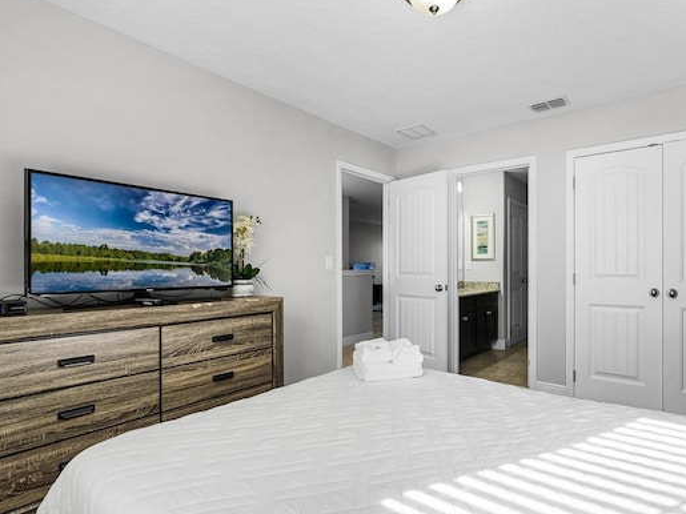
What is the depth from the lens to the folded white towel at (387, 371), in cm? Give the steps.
Opposite edges: (353, 372), (423, 373)
Physical size across the line of sight ≈ 35.2 cm
Size in pixels = sqrt((423 - 353)^2 + (373 - 372)^2) = 70 px
Focal length ≈ 400 px
Distance from the camera = focal length * physical size / size in pixels = 400 * 35.2 / 70 = 201.1 cm
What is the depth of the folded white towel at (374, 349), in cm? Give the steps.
Opposite edges: (353, 351), (391, 350)
Physical size across the line of sight ≈ 19.5 cm
Size in pixels = sqrt((391 - 353)^2 + (351 - 350)^2) = 38 px
Distance from the camera = focal length * physical size / size in pixels = 400 * 19.5 / 38 = 205.3 cm
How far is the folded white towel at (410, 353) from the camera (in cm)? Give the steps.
Opposite edges: (392, 359), (423, 359)
Physical size across the line of sight ≈ 16.2 cm
Size in pixels = 423 - 392 = 31 px
Distance from the camera = focal length * physical size / size in pixels = 400 * 16.2 / 31 = 209.0 cm
